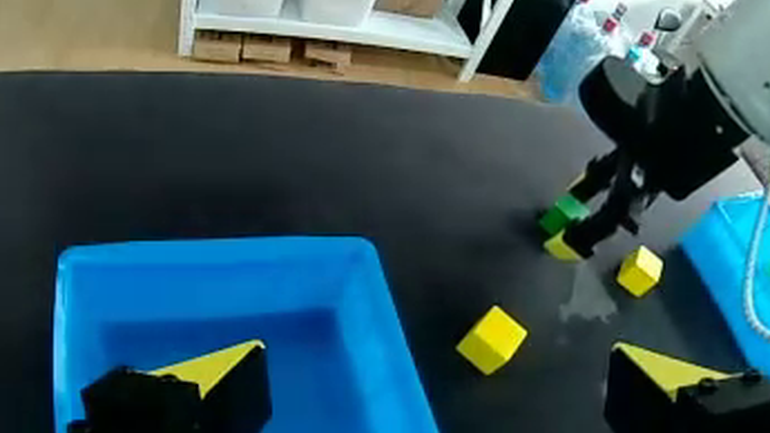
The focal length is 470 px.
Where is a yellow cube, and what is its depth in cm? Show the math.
Position in the image: (496, 335)
Endpoints: (474, 362), (511, 320)
Span in the image = √((511 − 474)² + (362 − 320)²) = 56 px
Physical span ≈ 3.7 cm
Depth = focal length × physical span / span in the image = 470 × 3.7 / 56 = 31.1 cm
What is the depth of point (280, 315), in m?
0.27
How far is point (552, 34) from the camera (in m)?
1.88
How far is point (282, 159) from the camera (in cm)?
35.5
